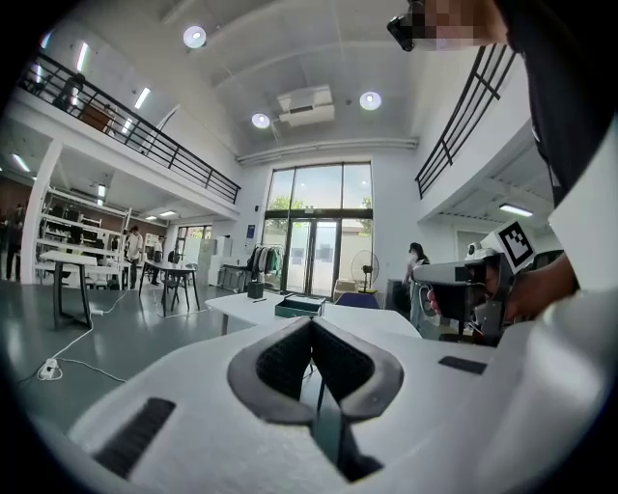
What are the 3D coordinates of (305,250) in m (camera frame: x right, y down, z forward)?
(-0.107, 0.151, 4.491)

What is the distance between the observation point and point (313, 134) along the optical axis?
14.593 feet

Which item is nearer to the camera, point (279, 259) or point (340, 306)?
point (340, 306)

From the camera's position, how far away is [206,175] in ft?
12.316

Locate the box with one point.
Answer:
(297,307)

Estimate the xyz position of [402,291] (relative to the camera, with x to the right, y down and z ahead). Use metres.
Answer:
(1.989, 0.994, 2.728)

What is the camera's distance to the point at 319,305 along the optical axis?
83.2 centimetres

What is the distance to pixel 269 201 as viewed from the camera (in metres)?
5.108

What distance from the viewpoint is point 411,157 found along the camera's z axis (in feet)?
12.083

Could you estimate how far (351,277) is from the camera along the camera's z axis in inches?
159.29

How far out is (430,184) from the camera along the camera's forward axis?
9.557 ft

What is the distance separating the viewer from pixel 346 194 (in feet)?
14.502

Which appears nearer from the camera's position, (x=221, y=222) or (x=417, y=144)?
(x=417, y=144)

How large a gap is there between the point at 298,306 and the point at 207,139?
222.85 inches

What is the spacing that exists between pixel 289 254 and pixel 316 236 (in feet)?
3.356

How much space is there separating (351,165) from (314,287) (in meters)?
4.230

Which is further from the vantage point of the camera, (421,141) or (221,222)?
(221,222)

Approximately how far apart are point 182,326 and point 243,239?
3521mm
